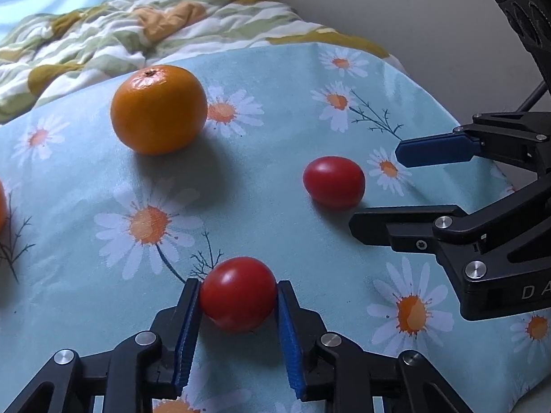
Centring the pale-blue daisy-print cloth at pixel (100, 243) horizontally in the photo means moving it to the right.
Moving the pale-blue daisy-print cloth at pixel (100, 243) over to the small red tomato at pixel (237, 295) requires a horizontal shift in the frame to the right.
